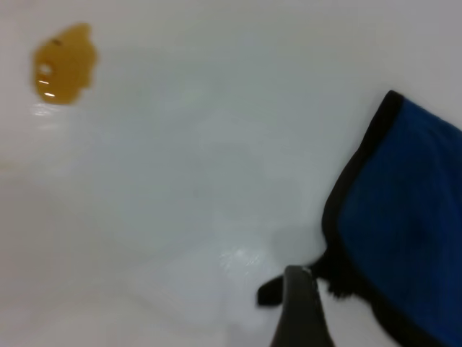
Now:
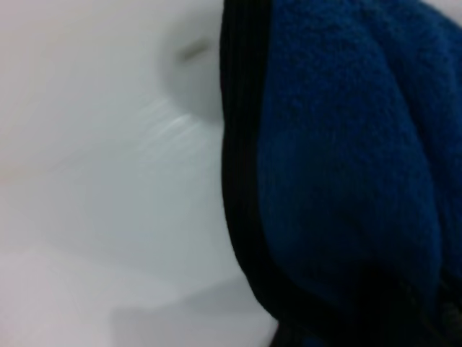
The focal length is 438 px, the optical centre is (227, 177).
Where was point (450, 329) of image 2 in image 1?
on the gripper
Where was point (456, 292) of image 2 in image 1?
on the gripper
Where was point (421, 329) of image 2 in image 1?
on the gripper
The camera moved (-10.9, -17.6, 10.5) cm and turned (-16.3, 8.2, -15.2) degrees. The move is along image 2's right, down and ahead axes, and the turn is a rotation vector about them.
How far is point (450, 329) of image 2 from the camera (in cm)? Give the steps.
Match in image 1: it moves with the camera, so can't triangulate
Estimated depth ≈ 10.8 cm
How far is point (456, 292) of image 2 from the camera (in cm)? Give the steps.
Match in image 1: it moves with the camera, so can't triangulate
Estimated depth ≈ 10.8 cm
